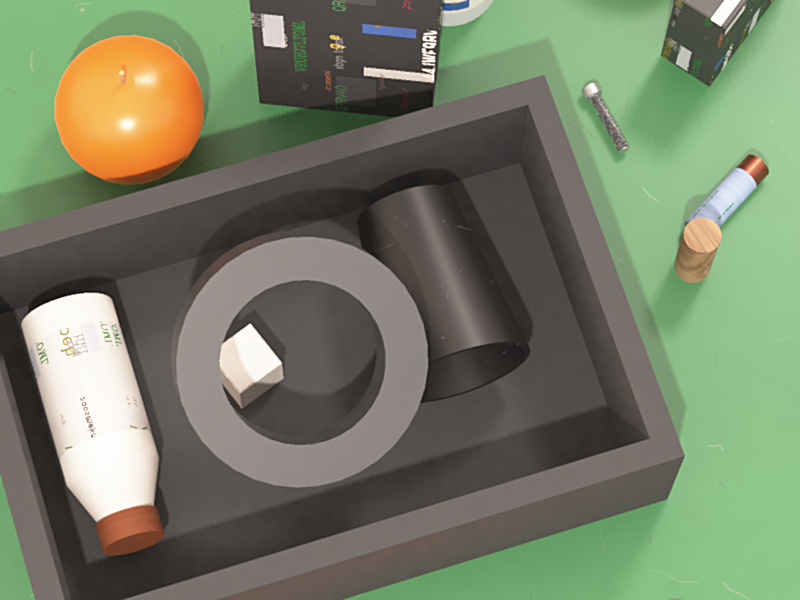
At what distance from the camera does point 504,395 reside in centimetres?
127.3

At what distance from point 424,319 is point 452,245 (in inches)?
1.63

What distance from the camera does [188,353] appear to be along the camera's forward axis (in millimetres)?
1167

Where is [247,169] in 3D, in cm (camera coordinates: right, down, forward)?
(-7.2, -6.2, 123.4)

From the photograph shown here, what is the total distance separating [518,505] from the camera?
46.43 inches

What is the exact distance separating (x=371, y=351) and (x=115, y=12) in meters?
0.228

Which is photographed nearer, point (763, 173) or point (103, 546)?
point (103, 546)

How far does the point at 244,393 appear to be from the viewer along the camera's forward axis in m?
1.251

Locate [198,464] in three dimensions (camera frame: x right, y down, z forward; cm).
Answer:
(-9.8, 8.0, 125.9)

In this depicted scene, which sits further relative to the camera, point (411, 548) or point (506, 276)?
point (506, 276)

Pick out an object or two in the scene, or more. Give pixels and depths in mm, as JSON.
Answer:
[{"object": "cube", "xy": [248, 366], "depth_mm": 1250}, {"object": "bottle", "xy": [97, 417], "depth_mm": 1219}]

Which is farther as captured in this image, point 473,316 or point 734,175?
point 734,175

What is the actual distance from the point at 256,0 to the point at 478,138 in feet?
0.434

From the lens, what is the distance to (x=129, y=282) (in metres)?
1.290

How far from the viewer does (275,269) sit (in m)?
1.169

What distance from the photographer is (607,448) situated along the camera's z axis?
4.147ft

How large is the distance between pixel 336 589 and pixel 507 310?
154 millimetres

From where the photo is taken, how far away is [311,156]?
4.056ft
